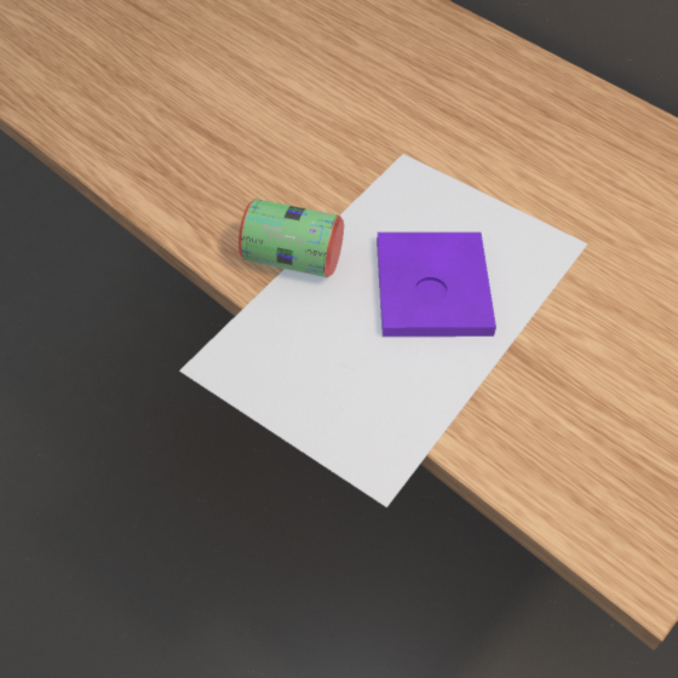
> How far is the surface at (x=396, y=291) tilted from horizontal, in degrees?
0°
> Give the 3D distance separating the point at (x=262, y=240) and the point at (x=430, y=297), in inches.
8 in
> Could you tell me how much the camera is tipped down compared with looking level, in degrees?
53°
